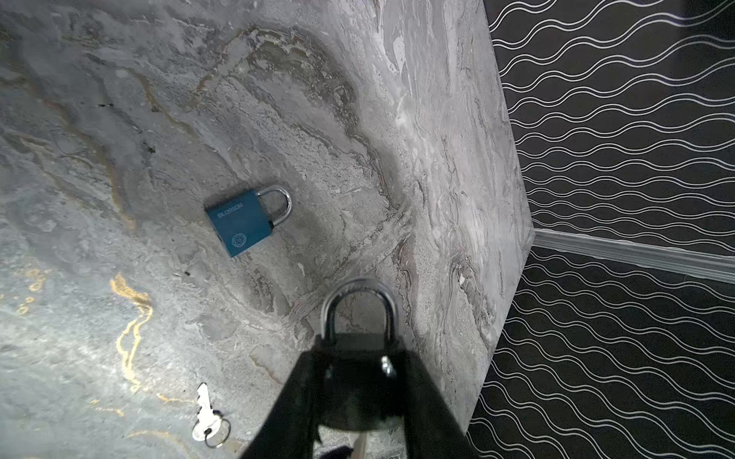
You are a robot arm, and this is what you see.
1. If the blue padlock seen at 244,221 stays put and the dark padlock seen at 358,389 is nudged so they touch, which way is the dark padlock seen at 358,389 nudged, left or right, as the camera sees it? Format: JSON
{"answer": "left"}
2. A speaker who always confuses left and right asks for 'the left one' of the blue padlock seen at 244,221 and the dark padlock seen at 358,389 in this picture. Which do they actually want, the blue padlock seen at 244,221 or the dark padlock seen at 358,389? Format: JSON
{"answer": "the dark padlock"}
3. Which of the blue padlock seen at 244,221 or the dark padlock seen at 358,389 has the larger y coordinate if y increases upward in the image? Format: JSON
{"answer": "the blue padlock"}
